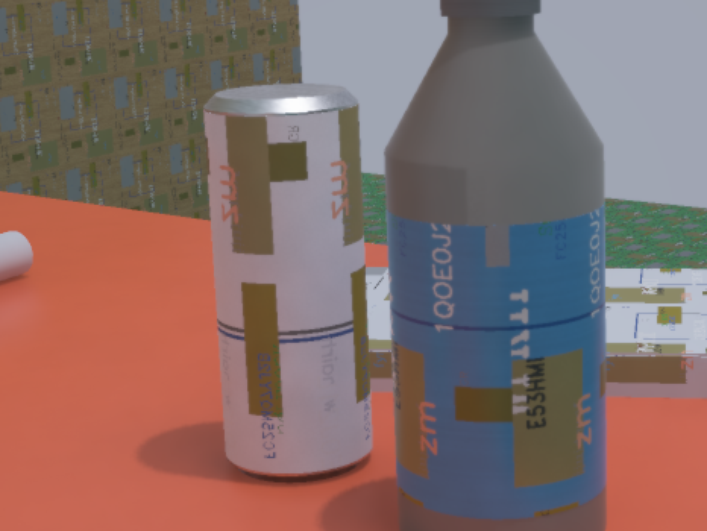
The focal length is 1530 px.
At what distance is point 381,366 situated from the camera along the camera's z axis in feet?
2.05

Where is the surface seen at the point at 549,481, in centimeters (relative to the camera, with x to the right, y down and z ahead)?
(5.9, 6.5, 45.5)

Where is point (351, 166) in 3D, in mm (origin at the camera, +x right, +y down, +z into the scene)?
(-1, -34, 518)

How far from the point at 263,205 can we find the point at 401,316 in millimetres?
74

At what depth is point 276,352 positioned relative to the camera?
0.52 m

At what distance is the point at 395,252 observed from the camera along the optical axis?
45.9cm

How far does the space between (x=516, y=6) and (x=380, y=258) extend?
0.43 m

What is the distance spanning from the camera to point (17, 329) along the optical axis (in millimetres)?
751

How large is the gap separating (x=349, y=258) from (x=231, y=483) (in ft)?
0.29

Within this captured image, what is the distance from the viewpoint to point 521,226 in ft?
1.43

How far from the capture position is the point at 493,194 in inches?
17.06

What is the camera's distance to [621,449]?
550mm

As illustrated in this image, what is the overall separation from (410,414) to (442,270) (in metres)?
0.05

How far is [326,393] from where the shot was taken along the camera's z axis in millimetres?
525
